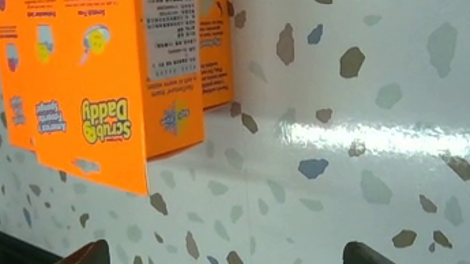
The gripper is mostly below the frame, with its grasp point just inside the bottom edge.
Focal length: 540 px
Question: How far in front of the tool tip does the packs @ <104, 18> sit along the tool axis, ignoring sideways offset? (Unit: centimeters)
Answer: 13.1 centimeters

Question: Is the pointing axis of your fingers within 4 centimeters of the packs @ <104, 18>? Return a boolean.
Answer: False

